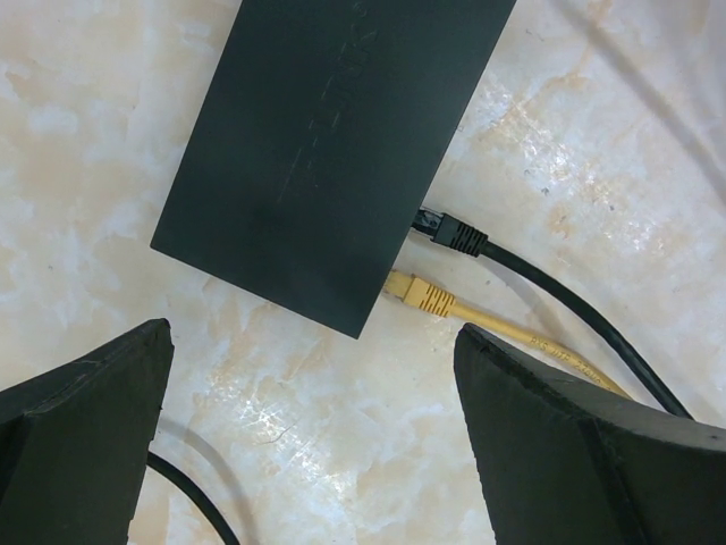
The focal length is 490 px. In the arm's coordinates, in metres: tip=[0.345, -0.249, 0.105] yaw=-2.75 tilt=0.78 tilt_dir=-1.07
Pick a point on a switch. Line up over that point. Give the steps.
Switch: pixel (329, 148)
Where the gripper would land: (322, 304)
Gap right in the image ≈ 0.003 m
Gap up in the image ≈ 0.065 m
Image right, in the arm's axes = (cos(yaw), sin(yaw)) = (cos(-2.75), sin(-2.75)) = (-0.924, -0.382)
Image up, in the arm's axes = (-sin(yaw), cos(yaw)) = (0.382, -0.924)
Move = gap right × image right + gap up × image up = 0.003 × (-0.924, -0.382) + 0.065 × (0.382, -0.924) = (0.022, -0.061) m
New position = tip + move = (0.345, -0.249) + (0.022, -0.061) = (0.367, -0.310) m
Distance to move = √(0.022² + (-0.061)²) = 0.065 m
Lined up already (within 0.02 m)? 0.065 ≥ 0.02, so no
